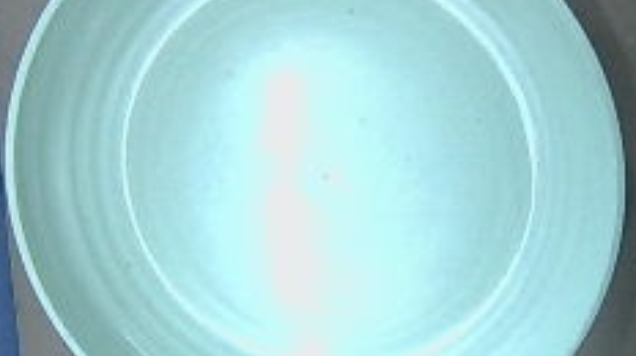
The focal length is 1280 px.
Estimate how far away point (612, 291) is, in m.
0.438
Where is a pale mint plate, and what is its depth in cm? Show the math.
Pixel: (316, 160)
Opposite edges: (6, 171), (623, 171)
Size in pixels = 623 - 6 = 617 px
Real size ~ 19.6 cm
Depth = focal length * real size / size in pixels = 1280 * 19.6 / 617 = 40.7 cm
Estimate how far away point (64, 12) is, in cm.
39.4
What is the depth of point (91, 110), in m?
0.414
